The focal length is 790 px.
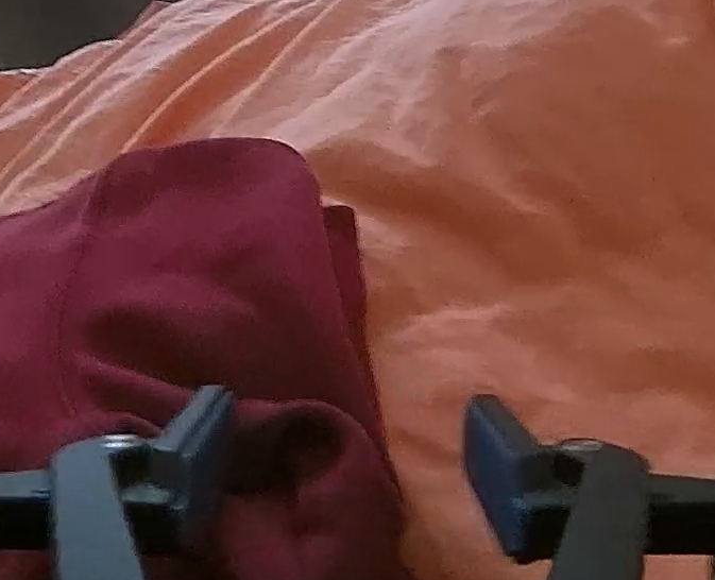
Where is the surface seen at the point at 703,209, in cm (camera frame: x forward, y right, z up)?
(25.3, 11.9, 2.6)

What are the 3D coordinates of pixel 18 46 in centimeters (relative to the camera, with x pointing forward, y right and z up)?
(197.9, -94.3, 66.4)

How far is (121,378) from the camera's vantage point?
0.151m

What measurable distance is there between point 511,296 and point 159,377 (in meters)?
0.135

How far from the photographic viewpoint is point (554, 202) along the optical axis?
0.901 ft

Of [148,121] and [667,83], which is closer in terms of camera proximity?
[667,83]

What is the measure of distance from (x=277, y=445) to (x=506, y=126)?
0.652ft

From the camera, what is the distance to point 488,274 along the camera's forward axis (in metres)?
0.266

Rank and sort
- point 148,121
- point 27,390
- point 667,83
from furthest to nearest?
point 148,121 > point 667,83 > point 27,390

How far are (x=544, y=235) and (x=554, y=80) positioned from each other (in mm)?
76

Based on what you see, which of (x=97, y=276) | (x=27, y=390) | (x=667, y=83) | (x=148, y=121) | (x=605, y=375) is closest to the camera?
(x=27, y=390)

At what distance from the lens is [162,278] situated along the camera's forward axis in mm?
177

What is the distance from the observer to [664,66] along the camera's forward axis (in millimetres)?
286

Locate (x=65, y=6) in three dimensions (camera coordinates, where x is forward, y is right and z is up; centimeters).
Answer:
(222.1, -90.8, 86.5)

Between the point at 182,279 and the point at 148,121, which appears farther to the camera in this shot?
the point at 148,121

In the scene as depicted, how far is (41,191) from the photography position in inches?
19.56

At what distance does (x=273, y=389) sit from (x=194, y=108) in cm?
40.7

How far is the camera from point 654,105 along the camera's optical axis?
0.918 feet

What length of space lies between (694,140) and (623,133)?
0.090 ft

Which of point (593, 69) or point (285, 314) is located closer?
point (285, 314)

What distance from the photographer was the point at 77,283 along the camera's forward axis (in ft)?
0.606

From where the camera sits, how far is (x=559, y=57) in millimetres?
308

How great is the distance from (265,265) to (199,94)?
0.390m
